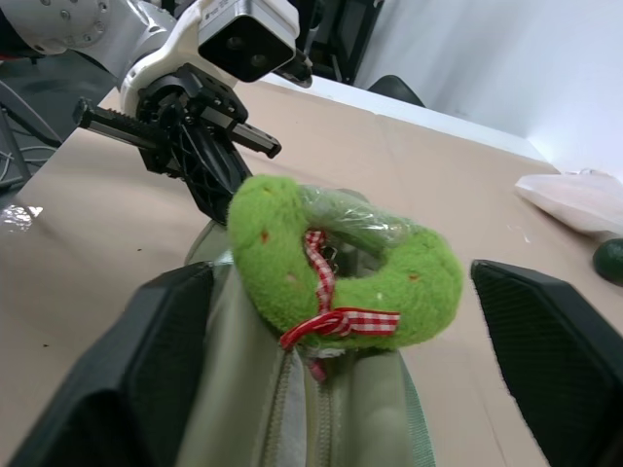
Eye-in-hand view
Quick one: is the small lime-green fuzzy plush keychain under 2 in wide? Write 1 for yes and 0 for no. 1
Estimate the distance from the camera to the small lime-green fuzzy plush keychain. Report lengths in inches. 3.9
Looking at this picture, how long is the small lime-green fuzzy plush keychain, in inches? 2.4
distance camera the red checked ribbon
Report lengths in inches. 3.7
If I drew a straight line from the small lime-green fuzzy plush keychain at x=412, y=294 to the red checked ribbon at x=345, y=320, how long would it be, in inches? 0.8
